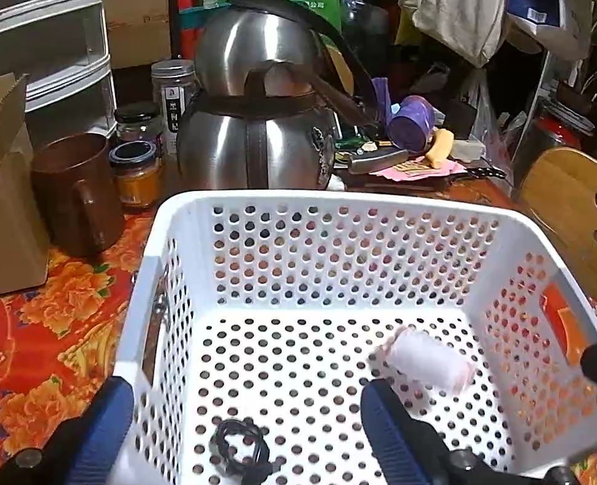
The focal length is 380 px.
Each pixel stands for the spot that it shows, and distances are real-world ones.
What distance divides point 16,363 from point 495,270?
1.455ft

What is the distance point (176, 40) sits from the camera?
0.766 m

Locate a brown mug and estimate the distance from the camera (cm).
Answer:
(79, 196), 30.7 cm

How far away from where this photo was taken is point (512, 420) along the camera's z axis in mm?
260

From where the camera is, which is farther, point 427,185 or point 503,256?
point 427,185

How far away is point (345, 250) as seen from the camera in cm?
30.1

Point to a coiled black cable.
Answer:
[244,453]

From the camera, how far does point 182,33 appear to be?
31.19 inches

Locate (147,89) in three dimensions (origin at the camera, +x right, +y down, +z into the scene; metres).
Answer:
(-0.327, -0.356, 0.757)

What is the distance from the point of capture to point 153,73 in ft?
1.426

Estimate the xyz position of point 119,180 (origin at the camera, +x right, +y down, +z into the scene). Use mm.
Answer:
(-200, -75, 390)

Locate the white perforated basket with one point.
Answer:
(318, 214)

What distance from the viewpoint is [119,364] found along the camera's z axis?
14.7 cm

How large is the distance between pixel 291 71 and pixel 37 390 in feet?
1.136

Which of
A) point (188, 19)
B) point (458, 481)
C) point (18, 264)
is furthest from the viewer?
point (188, 19)

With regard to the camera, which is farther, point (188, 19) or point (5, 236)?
point (188, 19)

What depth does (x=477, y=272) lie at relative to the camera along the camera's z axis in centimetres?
32.3

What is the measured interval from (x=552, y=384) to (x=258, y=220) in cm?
26.4

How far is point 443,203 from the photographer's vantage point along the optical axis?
0.283 metres

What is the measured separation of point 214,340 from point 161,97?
1.075ft
